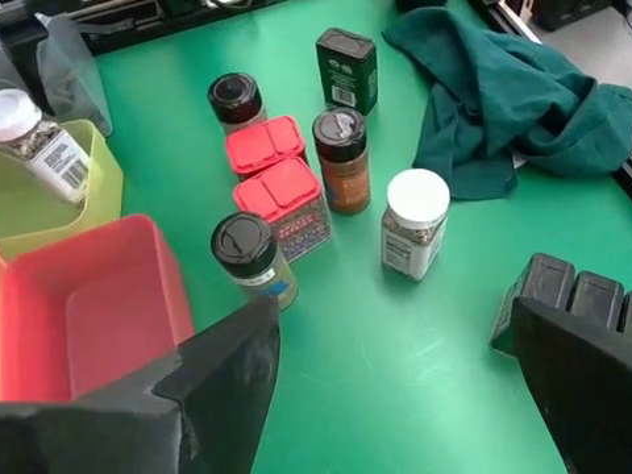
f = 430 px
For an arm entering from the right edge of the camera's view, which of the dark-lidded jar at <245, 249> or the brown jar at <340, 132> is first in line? The brown jar.
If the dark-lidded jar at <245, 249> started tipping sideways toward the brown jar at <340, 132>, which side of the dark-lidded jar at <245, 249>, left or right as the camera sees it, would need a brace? Right.
